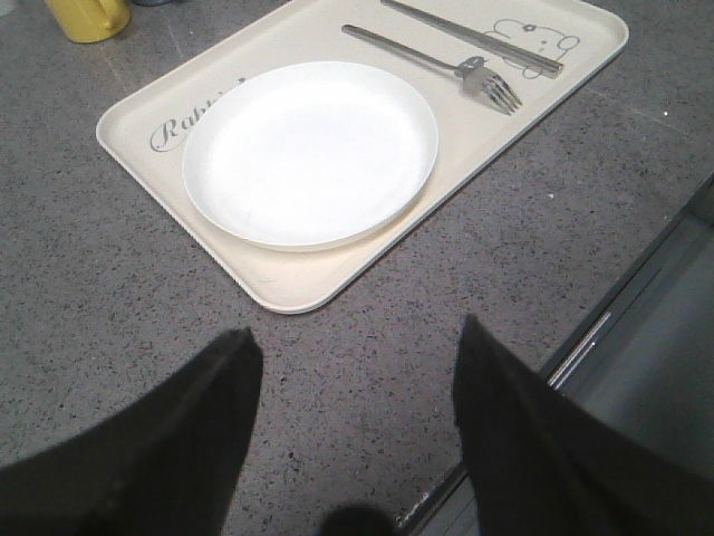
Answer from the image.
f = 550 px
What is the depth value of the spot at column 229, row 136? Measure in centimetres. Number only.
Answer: 42.8
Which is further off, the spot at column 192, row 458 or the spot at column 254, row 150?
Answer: spot at column 254, row 150
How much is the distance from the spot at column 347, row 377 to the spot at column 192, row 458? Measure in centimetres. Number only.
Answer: 22.9
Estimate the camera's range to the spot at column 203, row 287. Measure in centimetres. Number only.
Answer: 35.4
